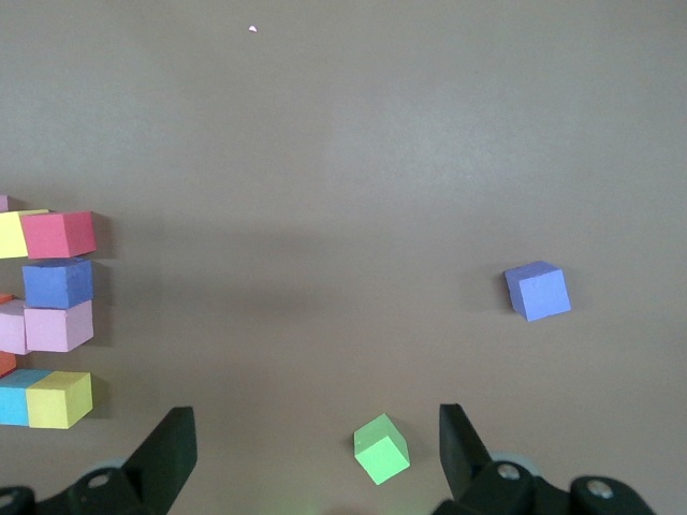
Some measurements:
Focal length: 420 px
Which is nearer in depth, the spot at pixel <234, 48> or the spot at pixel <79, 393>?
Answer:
The spot at pixel <234, 48>.
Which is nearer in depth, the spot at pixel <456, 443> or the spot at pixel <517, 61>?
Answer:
The spot at pixel <456, 443>.
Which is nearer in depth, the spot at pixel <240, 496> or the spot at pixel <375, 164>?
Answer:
The spot at pixel <375, 164>.
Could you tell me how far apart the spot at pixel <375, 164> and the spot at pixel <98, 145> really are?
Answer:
Around 15.8 in.
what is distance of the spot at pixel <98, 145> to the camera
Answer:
Around 23.5 in.
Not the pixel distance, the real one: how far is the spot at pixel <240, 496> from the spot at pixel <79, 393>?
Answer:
Around 12.2 in.
